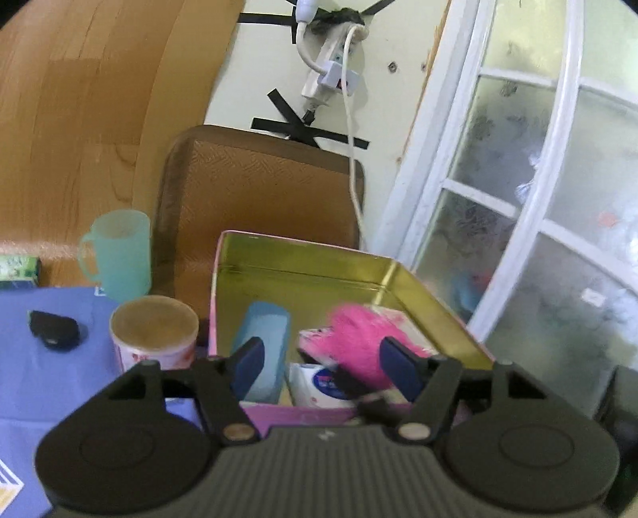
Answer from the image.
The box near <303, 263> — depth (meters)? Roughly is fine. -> The camera is 0.47 meters from the box near <303, 263>.
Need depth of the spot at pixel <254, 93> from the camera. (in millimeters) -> Looks like 373 millimeters.
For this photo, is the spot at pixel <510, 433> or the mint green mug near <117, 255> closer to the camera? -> Going with the spot at pixel <510, 433>.
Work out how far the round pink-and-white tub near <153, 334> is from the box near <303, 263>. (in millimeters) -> It comes to 290 millimeters.
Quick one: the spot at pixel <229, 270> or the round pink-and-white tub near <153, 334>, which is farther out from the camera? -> The spot at pixel <229, 270> is deeper.
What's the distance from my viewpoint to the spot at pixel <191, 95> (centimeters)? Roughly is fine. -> Roughly 32 centimeters from the viewpoint.
